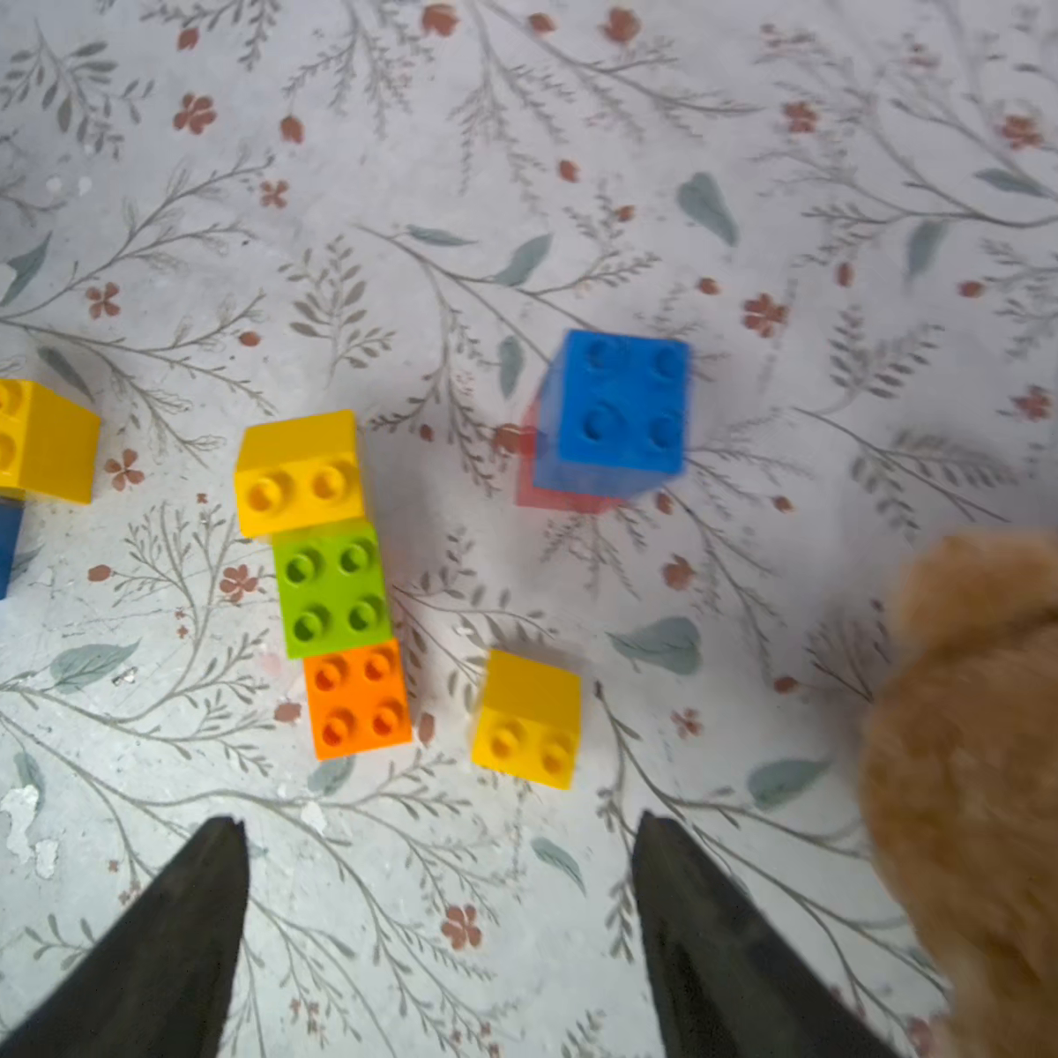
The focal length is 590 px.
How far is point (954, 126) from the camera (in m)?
0.243
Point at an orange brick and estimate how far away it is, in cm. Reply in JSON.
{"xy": [357, 689], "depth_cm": 19.3}
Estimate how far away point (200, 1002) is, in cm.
8.1
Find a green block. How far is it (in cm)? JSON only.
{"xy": [328, 563], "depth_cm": 17.9}
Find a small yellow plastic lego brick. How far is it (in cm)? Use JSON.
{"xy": [11, 438], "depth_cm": 18.3}
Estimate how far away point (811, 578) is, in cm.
21.9
